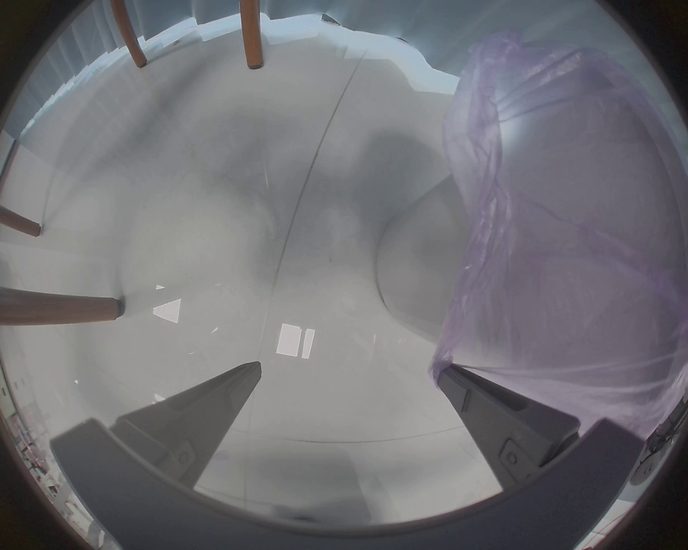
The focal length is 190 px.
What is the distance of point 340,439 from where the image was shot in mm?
209

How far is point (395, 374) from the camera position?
0.232m

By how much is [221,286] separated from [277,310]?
6.7cm

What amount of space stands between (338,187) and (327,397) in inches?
10.31

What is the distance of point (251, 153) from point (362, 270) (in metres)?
0.202

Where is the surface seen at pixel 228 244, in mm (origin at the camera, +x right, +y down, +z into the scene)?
(-128, -35, 185)

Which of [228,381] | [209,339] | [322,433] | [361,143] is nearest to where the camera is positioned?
[228,381]

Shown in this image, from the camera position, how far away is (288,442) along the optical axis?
19.1 cm

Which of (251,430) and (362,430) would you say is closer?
(251,430)

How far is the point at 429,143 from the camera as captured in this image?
264 millimetres

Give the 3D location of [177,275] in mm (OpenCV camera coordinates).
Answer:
(-189, 0, 168)

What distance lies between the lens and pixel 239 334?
185 millimetres

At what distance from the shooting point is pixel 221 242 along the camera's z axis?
7.20 inches

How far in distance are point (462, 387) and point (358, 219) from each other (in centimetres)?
20.2

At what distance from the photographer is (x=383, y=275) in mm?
211

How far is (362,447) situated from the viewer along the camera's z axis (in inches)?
8.49

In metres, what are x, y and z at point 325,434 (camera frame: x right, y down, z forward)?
(-0.025, 0.213, 0.204)

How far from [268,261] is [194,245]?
0.296 feet

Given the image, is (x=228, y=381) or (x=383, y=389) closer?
(x=228, y=381)

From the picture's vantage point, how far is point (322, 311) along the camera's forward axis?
0.689ft

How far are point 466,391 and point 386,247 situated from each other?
0.565 feet

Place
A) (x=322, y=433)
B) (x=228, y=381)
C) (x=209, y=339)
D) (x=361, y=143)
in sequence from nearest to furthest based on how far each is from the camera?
1. (x=228, y=381)
2. (x=209, y=339)
3. (x=322, y=433)
4. (x=361, y=143)
